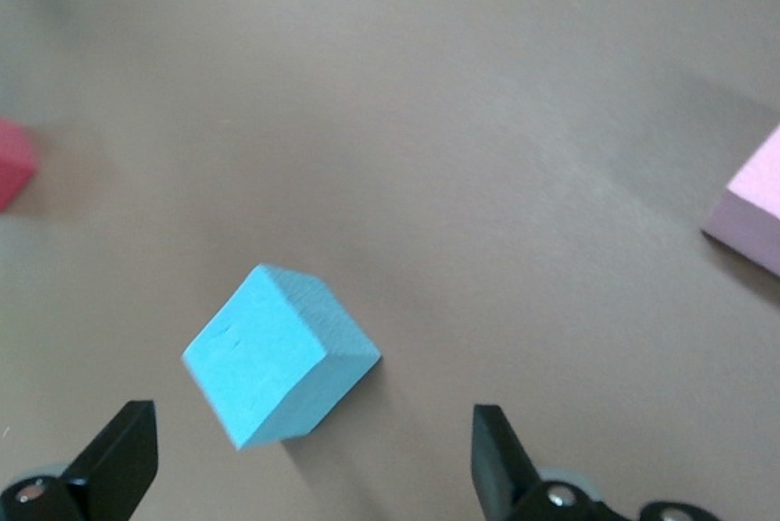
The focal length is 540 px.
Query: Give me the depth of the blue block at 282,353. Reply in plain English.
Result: The blue block at 282,353 is at a depth of 0.242 m.
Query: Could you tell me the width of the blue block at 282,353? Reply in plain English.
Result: Edge to edge, the blue block at 282,353 spans 0.084 m.
